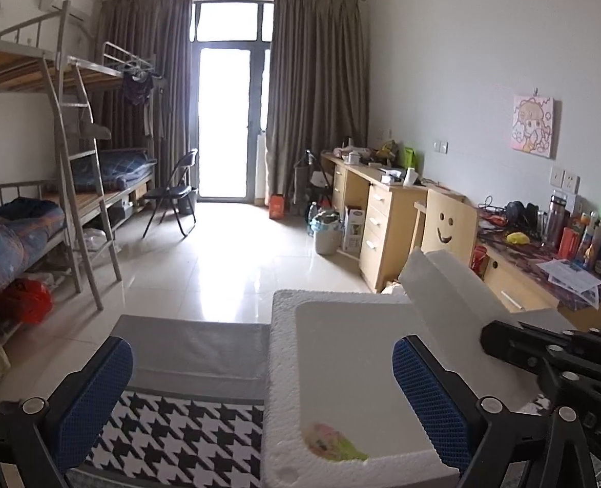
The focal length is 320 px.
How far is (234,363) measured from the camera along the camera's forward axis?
39.0 centimetres

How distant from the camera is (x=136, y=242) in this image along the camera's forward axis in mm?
2475

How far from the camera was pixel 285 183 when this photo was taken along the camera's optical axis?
140.31 inches

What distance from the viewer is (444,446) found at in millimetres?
71

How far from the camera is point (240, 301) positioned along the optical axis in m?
1.858

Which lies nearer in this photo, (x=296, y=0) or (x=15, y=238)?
(x=15, y=238)

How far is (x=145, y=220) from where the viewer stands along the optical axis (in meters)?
2.973

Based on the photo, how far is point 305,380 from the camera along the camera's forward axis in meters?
0.259

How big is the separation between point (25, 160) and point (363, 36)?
3.880m

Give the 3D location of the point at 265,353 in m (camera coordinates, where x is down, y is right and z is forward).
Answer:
(0.151, -0.047, 0.418)

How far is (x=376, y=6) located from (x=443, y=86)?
175.6 cm

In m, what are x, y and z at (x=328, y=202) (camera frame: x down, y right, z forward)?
(-0.413, 0.282, 3.105)

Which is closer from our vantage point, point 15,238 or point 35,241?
point 15,238

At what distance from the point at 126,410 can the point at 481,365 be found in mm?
346

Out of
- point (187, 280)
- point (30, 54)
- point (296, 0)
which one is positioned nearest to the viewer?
point (30, 54)

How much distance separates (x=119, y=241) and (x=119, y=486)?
2656mm

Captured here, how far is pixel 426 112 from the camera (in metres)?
2.253

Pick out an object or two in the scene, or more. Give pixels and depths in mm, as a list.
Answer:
- houndstooth table cloth [177,443]: 258 mm
- white foam box [310,469]: 117 mm
- chair [443,228]: 1193 mm
